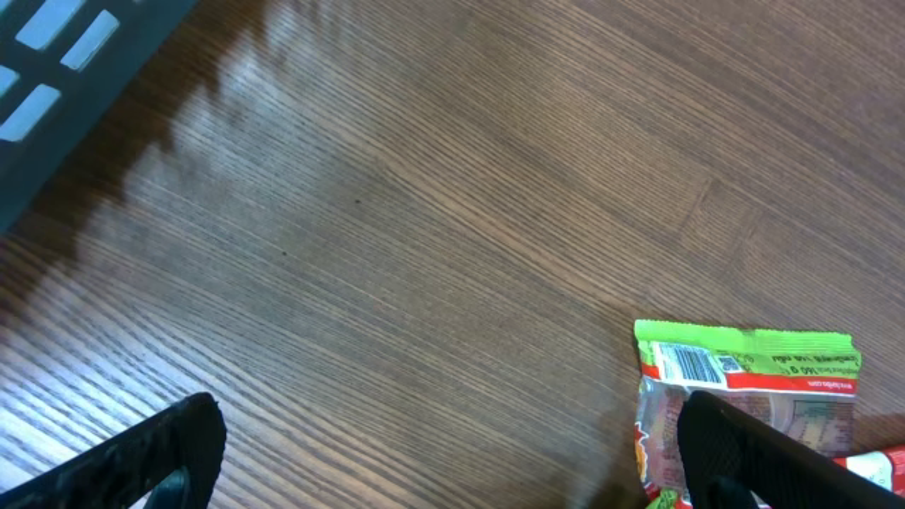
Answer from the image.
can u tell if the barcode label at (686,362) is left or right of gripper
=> Right
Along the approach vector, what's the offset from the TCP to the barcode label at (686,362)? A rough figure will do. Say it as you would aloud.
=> Thirteen centimetres
